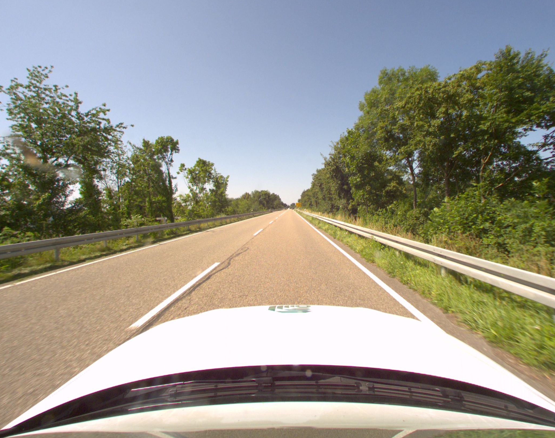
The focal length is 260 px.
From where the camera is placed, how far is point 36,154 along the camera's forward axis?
14.6 m

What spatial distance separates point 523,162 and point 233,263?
1192cm

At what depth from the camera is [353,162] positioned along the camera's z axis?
20.2 meters

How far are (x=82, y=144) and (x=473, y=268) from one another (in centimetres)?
1818

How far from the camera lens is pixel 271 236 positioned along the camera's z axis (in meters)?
14.1

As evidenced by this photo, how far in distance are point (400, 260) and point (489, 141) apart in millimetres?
8775

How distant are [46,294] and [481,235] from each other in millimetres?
10557

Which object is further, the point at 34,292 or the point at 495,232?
the point at 495,232

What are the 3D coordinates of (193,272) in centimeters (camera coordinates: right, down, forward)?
(-201, 127, 648)

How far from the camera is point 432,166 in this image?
12.7 metres

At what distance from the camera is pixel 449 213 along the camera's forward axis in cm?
863

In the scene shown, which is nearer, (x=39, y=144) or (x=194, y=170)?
(x=39, y=144)

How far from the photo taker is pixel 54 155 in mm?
14500

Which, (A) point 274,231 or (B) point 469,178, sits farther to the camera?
(A) point 274,231

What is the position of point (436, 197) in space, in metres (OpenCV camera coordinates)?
(11.20, -1.48, 17.84)

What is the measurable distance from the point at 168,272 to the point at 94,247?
503 centimetres

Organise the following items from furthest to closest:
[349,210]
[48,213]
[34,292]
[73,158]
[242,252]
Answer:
[349,210] > [73,158] > [48,213] > [242,252] > [34,292]

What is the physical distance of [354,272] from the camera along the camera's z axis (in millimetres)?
6094

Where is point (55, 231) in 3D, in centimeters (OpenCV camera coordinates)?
(-1158, 62, 1409)

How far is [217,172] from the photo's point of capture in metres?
57.9

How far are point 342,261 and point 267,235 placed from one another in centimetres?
771

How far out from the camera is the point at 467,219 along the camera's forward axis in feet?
25.8

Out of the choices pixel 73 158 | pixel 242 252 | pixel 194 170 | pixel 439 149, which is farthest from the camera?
pixel 194 170
